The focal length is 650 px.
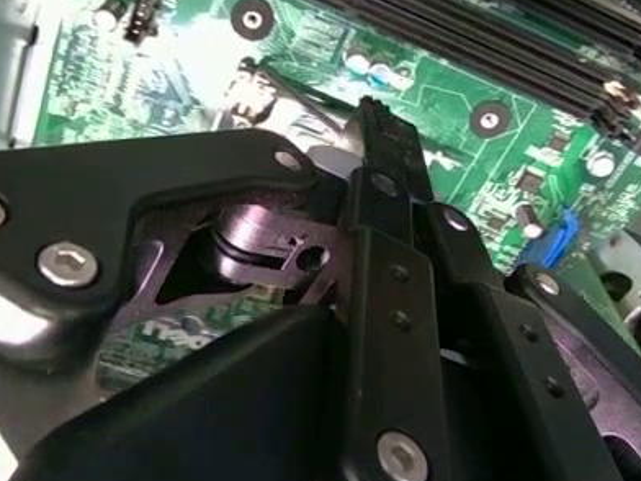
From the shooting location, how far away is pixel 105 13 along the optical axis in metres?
0.17

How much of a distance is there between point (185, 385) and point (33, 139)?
0.508ft

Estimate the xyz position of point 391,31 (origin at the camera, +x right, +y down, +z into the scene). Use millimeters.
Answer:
(19, -57, 171)

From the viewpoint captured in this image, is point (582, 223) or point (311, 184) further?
point (582, 223)

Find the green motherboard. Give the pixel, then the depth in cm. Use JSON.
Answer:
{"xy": [499, 90], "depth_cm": 18.5}

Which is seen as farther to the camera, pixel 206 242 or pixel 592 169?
pixel 592 169

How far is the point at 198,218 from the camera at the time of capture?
0.335ft

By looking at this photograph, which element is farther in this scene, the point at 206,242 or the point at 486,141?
the point at 486,141

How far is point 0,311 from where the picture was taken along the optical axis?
0.222 ft

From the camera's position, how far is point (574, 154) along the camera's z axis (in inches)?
7.73

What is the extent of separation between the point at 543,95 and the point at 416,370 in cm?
12.8

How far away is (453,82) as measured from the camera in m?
0.18

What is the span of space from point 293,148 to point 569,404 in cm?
6.5

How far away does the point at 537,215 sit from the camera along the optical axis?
0.21 metres

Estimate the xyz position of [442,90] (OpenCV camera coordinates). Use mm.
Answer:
(36, -44, 186)

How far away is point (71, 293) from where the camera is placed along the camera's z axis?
0.230ft

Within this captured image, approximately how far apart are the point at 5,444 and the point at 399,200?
0.259 feet

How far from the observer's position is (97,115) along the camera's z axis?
194 millimetres
